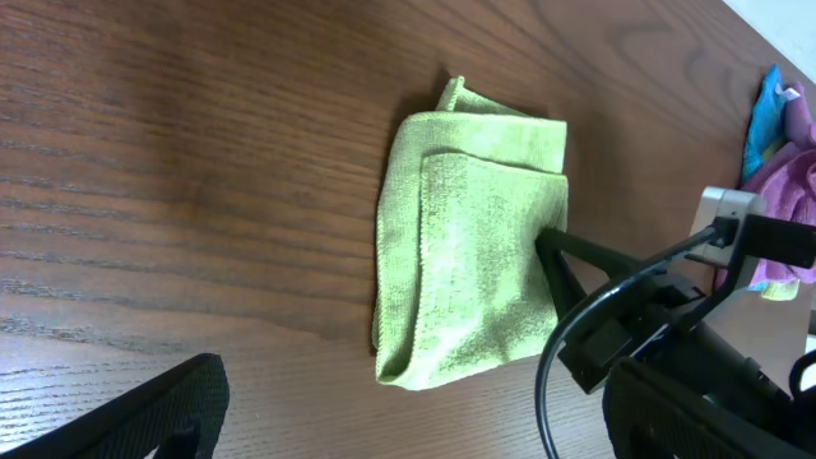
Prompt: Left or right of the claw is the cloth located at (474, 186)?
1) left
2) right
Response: 2) right

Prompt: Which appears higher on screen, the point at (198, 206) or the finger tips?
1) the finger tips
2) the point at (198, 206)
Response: 2) the point at (198, 206)

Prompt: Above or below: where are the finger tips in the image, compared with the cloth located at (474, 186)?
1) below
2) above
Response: 1) below

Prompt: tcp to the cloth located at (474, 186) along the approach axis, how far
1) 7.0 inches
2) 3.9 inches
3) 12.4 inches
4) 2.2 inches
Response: 1) 7.0 inches

